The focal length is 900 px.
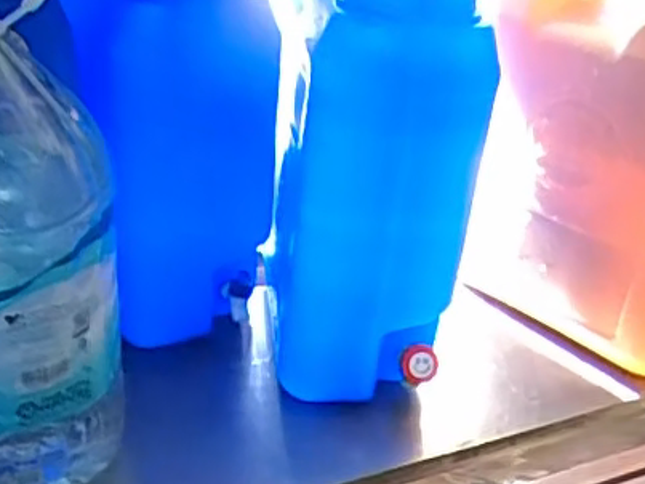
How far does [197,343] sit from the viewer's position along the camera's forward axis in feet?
3.295

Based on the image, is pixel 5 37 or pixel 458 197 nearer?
pixel 5 37

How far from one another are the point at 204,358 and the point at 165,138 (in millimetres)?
245

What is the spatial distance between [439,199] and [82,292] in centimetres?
34.9

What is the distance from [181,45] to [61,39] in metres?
0.113

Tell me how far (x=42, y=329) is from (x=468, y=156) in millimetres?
414

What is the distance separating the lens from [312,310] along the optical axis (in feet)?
2.873

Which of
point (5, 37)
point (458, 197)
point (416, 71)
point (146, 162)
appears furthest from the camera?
point (146, 162)

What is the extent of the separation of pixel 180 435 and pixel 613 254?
19.93 inches

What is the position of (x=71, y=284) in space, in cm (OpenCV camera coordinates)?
(-18.8, 3.2, 66.6)

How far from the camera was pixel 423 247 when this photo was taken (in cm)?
86.9

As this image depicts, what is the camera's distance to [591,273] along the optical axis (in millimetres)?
1004

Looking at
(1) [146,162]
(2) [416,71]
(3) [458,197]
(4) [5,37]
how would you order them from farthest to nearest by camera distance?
(1) [146,162] > (3) [458,197] > (2) [416,71] > (4) [5,37]

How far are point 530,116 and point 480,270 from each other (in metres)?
0.237

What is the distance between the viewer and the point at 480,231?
1118mm

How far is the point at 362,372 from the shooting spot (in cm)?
92.4

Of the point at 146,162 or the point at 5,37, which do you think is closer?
the point at 5,37

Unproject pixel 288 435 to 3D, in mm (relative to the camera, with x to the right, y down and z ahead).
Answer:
(-35, 201, 929)

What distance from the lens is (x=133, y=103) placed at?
3.017 feet

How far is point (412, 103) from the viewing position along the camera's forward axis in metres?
0.791

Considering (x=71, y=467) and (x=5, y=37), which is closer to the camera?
(x=5, y=37)

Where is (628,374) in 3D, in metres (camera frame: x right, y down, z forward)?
(0.341, 0.147, 1.009)

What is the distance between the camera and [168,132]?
0.949 meters
